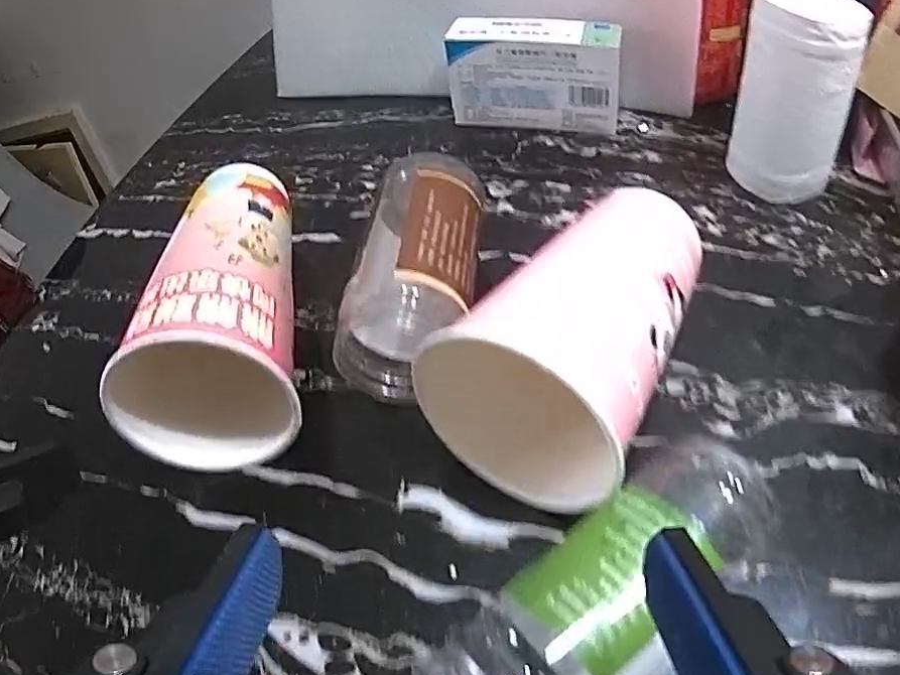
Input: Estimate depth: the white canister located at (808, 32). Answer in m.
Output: 0.262 m
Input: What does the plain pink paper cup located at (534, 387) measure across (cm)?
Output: 7.2 cm
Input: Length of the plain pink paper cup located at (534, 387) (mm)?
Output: 137 mm
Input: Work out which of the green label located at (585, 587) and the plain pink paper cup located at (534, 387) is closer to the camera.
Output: the green label
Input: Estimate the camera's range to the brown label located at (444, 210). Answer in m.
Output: 0.292 m
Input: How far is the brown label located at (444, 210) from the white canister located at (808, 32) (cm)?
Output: 22.6 cm
